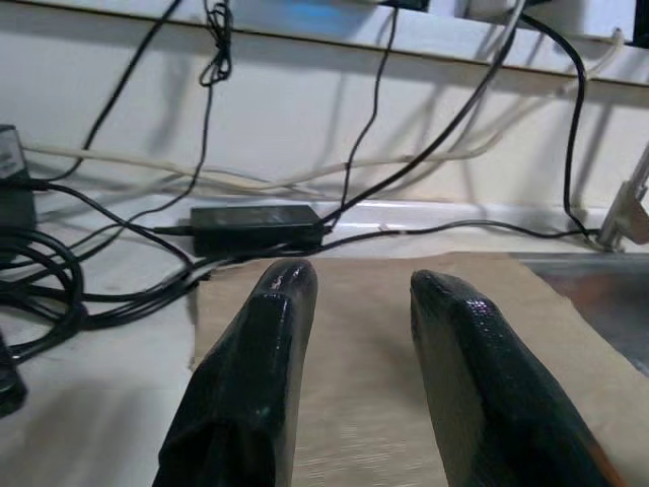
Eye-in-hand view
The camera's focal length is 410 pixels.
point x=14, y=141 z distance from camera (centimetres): 35.8
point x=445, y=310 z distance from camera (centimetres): 7.9
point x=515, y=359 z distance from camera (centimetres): 6.5
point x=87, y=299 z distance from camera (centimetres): 31.6
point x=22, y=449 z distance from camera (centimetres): 21.4
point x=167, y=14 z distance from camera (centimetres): 35.6
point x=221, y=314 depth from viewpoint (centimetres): 31.8
